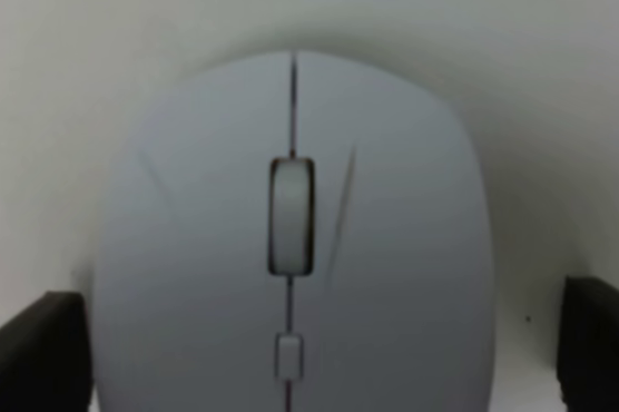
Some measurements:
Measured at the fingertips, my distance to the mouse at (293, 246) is 1.0 inches.
